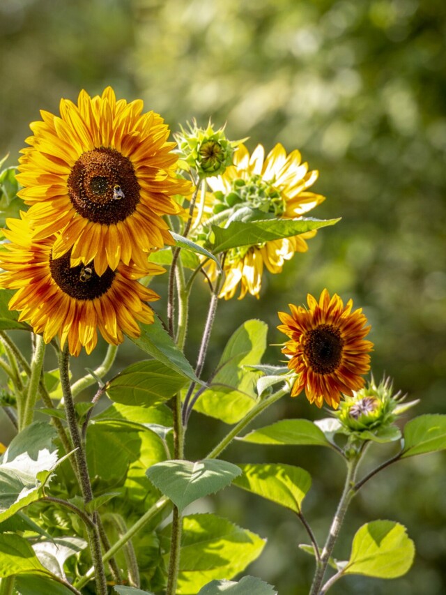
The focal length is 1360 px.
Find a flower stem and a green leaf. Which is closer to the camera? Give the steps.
Flower stem: at (336, 524), depth ≈ 112.8 cm
Green leaf: at (263, 231), depth ≈ 101.2 cm
Compare the depths: 101.2 < 112.8
Closer to the camera: green leaf
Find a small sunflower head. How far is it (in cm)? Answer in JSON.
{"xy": [371, 410], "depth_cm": 118.1}
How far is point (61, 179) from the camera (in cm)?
99.7
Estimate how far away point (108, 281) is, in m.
1.020
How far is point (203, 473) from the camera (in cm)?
98.7
